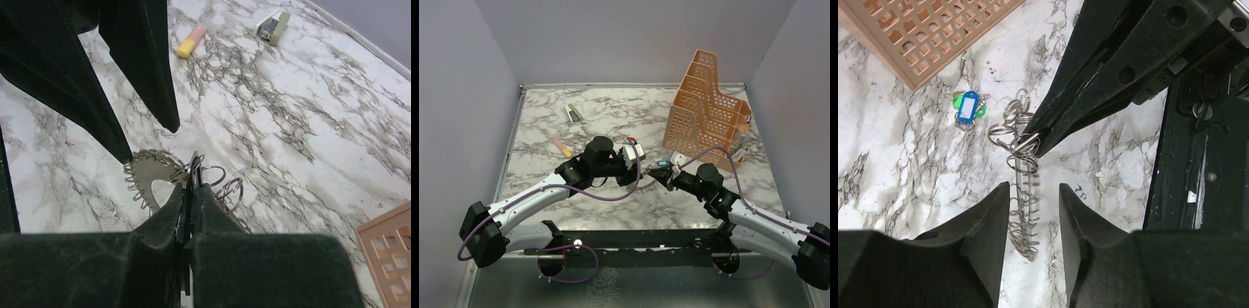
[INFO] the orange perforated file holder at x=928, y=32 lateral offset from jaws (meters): 0.14 left
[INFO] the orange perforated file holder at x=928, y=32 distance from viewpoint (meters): 0.31
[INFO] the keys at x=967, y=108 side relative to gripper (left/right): left
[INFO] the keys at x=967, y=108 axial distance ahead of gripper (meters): 0.19
